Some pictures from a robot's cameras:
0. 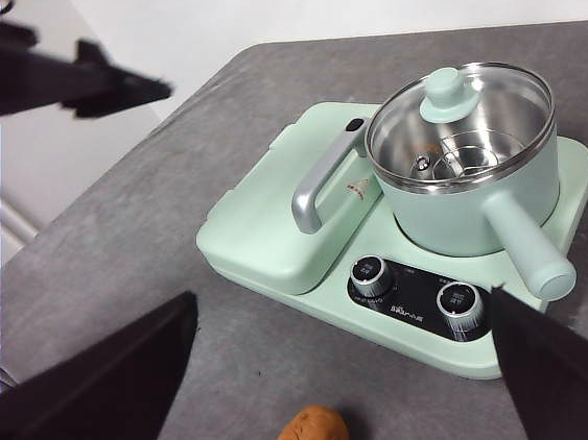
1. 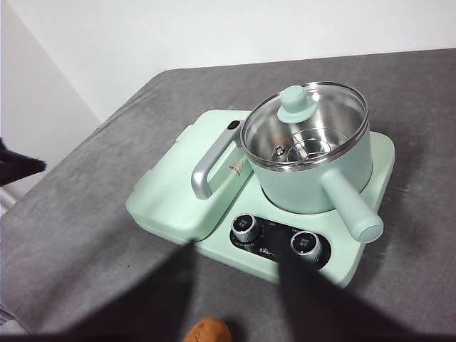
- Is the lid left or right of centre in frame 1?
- right
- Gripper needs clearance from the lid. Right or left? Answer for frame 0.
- left
